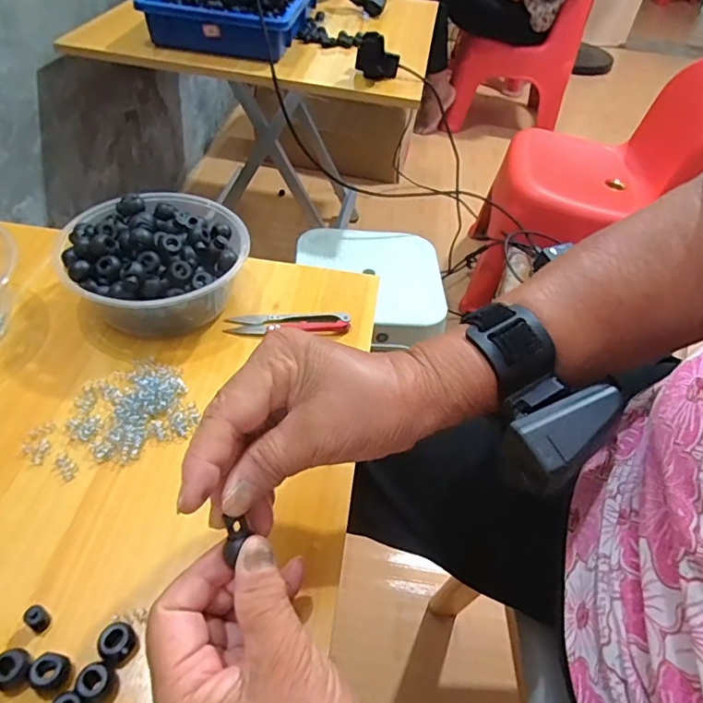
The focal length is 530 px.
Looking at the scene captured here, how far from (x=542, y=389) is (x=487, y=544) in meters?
0.22

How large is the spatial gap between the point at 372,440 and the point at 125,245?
0.923 feet

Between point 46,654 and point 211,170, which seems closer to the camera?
point 46,654

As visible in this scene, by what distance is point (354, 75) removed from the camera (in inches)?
33.32

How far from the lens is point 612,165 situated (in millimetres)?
1169

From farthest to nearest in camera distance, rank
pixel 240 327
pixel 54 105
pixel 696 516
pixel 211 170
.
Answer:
pixel 211 170, pixel 54 105, pixel 240 327, pixel 696 516

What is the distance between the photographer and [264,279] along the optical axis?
48.1 cm

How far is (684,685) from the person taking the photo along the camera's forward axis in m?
0.20

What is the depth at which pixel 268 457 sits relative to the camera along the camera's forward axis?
242 mm

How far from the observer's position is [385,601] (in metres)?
0.76

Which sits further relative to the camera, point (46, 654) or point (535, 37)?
point (535, 37)

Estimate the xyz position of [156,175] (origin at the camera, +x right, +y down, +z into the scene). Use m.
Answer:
(-0.505, -0.455, 1.360)

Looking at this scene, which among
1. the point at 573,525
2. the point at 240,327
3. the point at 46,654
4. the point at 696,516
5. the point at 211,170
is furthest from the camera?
the point at 211,170

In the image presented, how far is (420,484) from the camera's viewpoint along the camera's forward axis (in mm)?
460

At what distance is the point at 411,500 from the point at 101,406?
26.1cm

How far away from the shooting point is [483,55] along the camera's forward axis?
5.627 feet

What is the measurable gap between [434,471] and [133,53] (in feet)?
2.69

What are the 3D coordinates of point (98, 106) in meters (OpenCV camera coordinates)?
(-0.534, -0.517, 1.107)

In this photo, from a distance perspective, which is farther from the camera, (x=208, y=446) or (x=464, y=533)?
(x=464, y=533)

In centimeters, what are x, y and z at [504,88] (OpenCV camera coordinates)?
(63.8, -110.1, 219.4)

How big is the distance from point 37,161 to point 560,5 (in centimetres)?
155.6

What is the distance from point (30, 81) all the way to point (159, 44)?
0.681 ft

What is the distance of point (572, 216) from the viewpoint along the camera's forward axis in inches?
40.31
